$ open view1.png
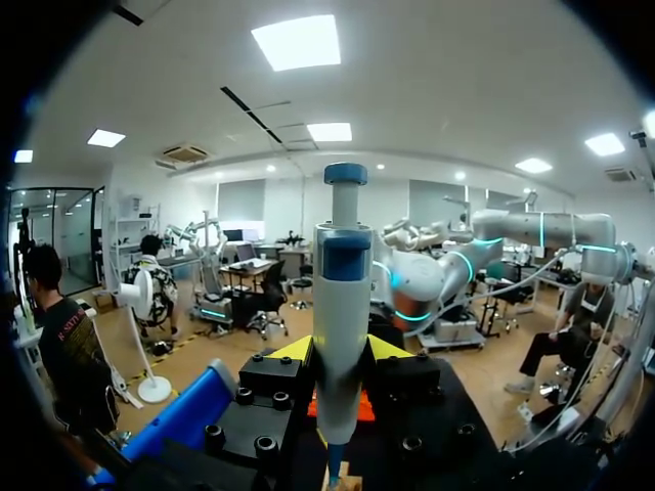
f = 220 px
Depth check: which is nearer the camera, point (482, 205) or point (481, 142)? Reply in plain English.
Comparing point (482, 205) with point (481, 142), the nearer to the camera is point (481, 142).
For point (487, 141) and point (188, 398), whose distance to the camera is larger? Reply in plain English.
In terms of distance to the camera, between point (487, 141) and point (188, 398) the larger belongs to point (487, 141).
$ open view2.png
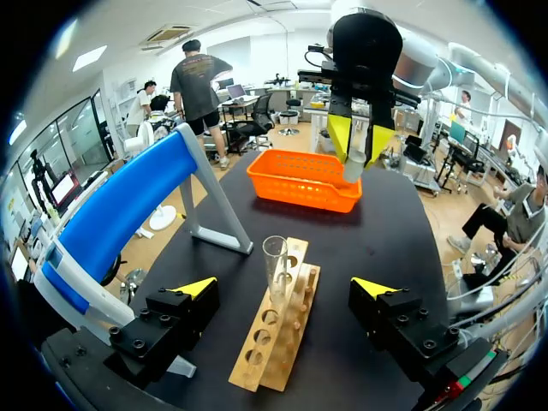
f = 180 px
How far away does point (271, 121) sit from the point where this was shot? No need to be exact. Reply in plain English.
From where the picture was taken, point (271, 121) is about 7 ft away.
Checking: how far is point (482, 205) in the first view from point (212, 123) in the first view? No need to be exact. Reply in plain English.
Straight-line distance, point (482, 205) in the first view to point (212, 123) in the first view: 21 ft.
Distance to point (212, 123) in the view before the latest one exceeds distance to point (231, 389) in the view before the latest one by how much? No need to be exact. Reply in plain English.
The camera's distance to point (212, 123) in the view before the latest one is greater than its distance to point (231, 389) in the view before the latest one by 6 ft.
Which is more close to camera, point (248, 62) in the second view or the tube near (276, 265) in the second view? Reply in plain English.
Looking at point (248, 62) in the second view and the tube near (276, 265) in the second view, the camera sits closer to the tube near (276, 265) in the second view.
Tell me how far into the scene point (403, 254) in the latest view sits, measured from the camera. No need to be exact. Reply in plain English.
The estimated depth of point (403, 254) in the latest view from the camera is 1 ft.
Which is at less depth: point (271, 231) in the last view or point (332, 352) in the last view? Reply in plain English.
From the camera's viewpoint, the closer of point (271, 231) in the last view and point (332, 352) in the last view is point (332, 352) in the last view.
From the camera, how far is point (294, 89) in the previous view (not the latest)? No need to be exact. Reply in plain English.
The estimated depth of point (294, 89) in the previous view (not the latest) from the camera is 5 ft.
